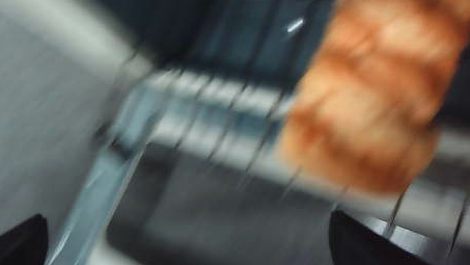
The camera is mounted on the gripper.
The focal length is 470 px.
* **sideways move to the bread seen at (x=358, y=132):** 2.4 inches right.
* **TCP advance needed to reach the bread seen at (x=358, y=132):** 2.0 inches.
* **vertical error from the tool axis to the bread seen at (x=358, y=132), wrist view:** 0.2 inches up.
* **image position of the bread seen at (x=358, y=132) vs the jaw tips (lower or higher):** Higher.
